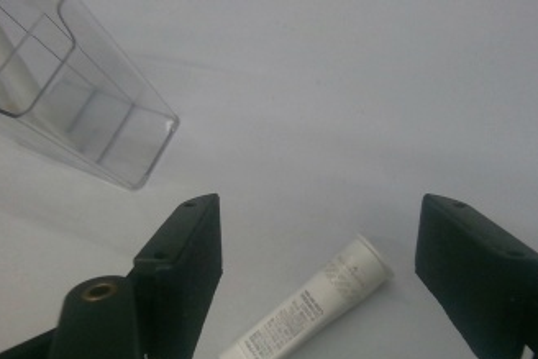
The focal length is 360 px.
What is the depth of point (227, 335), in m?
0.188
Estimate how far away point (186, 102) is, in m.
0.250
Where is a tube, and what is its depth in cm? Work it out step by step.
Pixel: (310, 318)
Edge pixels: (290, 297), (317, 332)
Apparent size = sqrt((317 - 290)^2 + (332 - 297)^2) = 44 px
True size: about 2.0 cm
Distance = focal length * true size / apparent size = 360 * 2.0 / 44 = 16.4 cm
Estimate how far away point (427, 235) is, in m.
0.096
